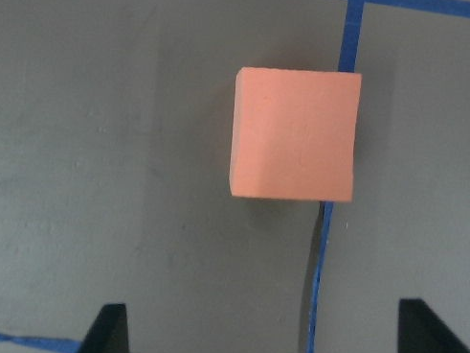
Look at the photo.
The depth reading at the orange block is 21.4 cm.
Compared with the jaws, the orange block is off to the right.
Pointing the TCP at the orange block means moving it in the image up.
